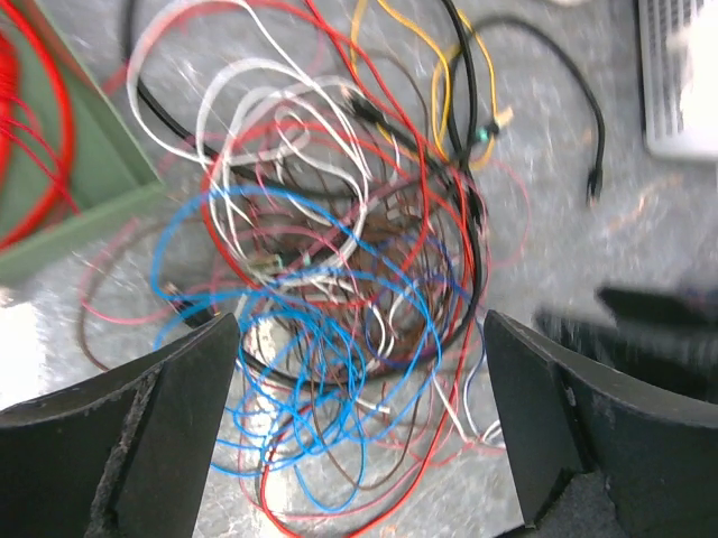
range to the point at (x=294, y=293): 11 inches
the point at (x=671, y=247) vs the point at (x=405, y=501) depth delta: 7 inches
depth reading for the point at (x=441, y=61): 14 inches
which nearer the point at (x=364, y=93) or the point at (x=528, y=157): the point at (x=364, y=93)
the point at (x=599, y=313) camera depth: 18 inches
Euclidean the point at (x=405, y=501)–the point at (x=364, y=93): 12 inches
